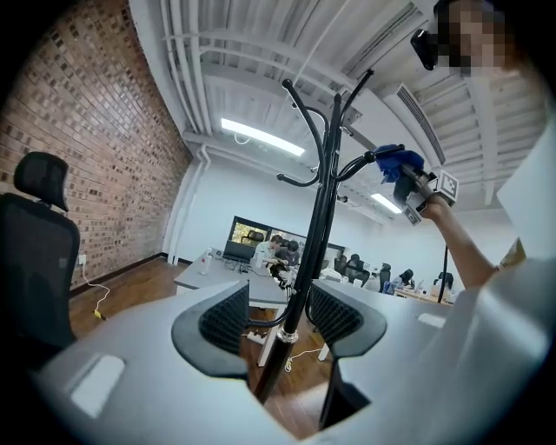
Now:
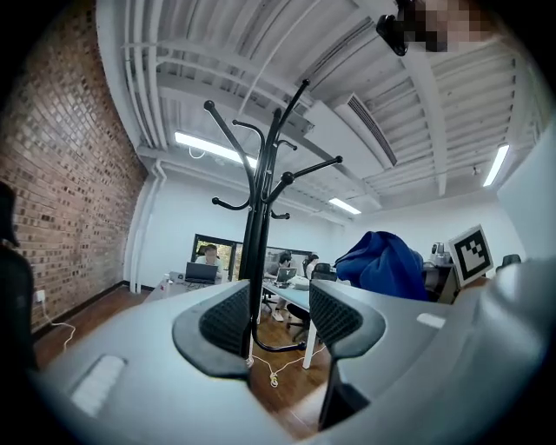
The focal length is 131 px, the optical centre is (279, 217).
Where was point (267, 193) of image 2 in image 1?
[336, 172]
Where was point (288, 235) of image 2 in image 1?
hidden
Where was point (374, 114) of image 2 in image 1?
[424, 106]
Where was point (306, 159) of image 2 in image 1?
[352, 148]
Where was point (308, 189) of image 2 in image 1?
[350, 182]
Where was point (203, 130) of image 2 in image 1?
[248, 117]
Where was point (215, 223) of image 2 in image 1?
[254, 208]
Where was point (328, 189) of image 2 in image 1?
[370, 184]
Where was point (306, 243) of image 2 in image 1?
[341, 238]
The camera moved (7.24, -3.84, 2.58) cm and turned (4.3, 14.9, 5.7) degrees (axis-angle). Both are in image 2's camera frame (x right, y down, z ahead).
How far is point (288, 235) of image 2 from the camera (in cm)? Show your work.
Match in image 1: hidden, so can't triangulate
Depth by eye: about 374.6 cm
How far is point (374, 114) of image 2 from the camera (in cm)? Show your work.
Match in image 1: (424, 106)
Lens distortion: too large to triangulate
Depth by eye: about 120.6 cm
